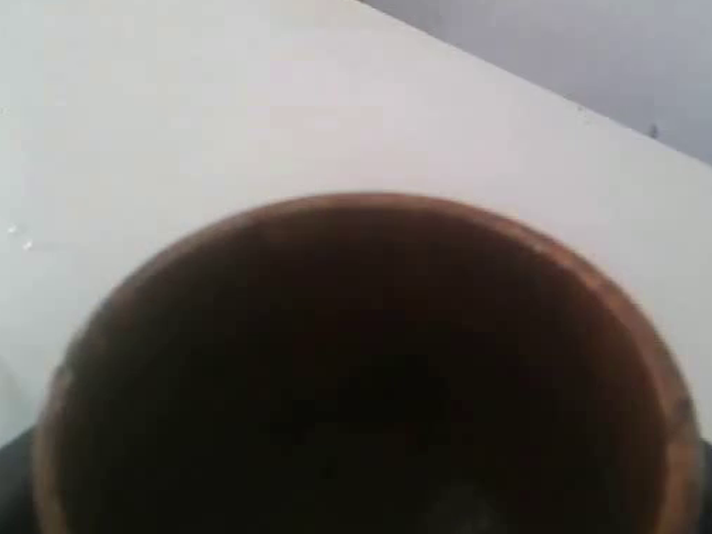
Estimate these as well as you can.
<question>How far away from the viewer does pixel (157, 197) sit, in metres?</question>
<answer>0.377 metres</answer>
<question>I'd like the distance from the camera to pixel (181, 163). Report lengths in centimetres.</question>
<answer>39.9 centimetres</answer>
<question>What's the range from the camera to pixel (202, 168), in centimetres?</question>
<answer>39.6 centimetres</answer>
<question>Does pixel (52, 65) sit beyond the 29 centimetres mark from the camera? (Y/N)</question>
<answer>Y</answer>
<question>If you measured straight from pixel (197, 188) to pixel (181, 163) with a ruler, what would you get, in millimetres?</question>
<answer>26 millimetres</answer>
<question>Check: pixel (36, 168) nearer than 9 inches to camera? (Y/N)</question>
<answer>N</answer>
